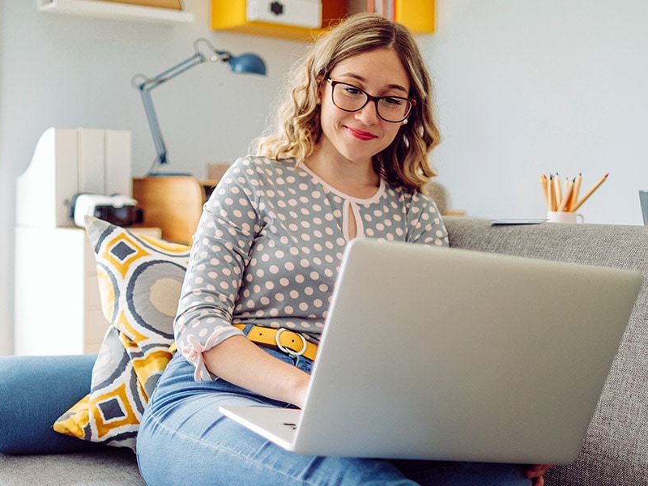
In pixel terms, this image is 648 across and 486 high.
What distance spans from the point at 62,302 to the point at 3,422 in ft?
4.86

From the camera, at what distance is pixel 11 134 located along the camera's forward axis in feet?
10.2

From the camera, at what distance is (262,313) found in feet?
4.49

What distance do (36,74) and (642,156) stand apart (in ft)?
6.62

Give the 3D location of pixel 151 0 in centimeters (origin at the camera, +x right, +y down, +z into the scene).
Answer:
(-58, -82, 320)

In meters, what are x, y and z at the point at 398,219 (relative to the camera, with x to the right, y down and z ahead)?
(0.12, -0.04, 1.54)

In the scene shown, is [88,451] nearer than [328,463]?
No

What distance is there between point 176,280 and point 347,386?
734 millimetres

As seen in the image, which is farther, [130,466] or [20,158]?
[20,158]

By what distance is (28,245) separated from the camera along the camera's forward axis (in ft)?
10.0

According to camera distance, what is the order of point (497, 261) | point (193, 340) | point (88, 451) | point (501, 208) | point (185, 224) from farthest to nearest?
point (501, 208) > point (185, 224) > point (88, 451) > point (193, 340) > point (497, 261)

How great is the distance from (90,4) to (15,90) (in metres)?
0.37

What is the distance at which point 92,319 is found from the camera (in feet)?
9.05

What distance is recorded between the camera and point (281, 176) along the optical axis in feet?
4.81

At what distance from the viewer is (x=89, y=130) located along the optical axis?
2.94 m

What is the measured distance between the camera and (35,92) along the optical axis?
10.3ft

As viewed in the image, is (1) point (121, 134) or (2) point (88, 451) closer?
(2) point (88, 451)

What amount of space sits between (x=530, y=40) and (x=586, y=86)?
29 cm

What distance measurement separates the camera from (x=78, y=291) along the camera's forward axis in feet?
9.08

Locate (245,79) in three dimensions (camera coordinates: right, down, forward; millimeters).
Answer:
(-303, -631, 3690)

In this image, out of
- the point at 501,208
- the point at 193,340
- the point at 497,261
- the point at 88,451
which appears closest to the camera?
the point at 497,261

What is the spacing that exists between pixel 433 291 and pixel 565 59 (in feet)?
8.80

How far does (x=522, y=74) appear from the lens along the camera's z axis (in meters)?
3.48
